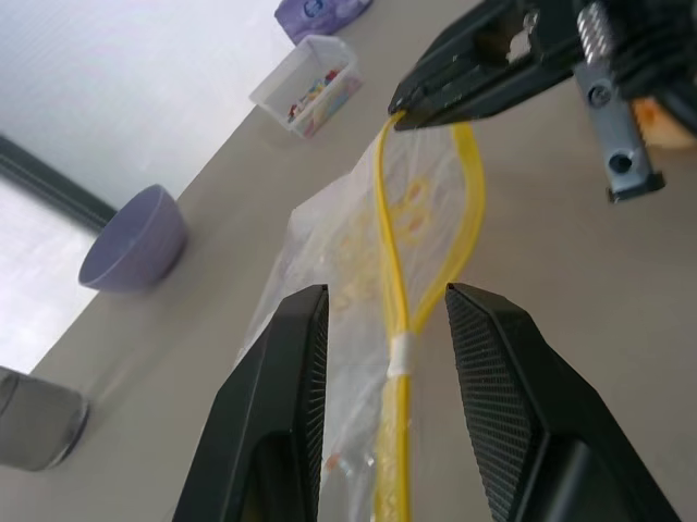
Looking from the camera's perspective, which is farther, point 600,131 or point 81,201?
point 81,201

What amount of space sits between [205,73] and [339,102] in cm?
42.4

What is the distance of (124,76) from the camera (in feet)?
2.371

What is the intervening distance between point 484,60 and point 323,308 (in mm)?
121

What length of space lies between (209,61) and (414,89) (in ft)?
2.315

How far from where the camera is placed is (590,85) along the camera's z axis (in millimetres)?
130

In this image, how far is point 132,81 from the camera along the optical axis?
0.730m

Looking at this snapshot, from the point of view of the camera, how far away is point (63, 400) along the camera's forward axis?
423 mm

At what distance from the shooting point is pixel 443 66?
0.547 ft

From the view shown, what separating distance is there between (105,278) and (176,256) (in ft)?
0.278

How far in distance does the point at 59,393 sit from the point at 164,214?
0.211m

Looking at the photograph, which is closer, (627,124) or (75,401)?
(627,124)

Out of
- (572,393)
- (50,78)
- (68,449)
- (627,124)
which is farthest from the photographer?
(50,78)

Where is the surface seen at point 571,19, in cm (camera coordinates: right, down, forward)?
(6.7, -7.3, 12.7)

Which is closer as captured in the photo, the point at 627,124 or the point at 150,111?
the point at 627,124

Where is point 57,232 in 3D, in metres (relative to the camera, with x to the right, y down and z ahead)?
(-0.511, -0.056, 0.752)

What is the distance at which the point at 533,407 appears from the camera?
0.062 m

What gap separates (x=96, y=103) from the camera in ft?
2.367

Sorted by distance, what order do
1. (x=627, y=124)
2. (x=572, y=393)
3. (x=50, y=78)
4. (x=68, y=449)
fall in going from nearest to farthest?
(x=572, y=393) → (x=627, y=124) → (x=68, y=449) → (x=50, y=78)

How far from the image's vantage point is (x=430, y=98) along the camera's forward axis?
6.96 inches

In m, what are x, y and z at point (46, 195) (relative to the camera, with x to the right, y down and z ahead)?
(-0.508, -0.117, 0.720)

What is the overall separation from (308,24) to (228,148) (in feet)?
0.721

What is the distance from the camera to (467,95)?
0.546ft
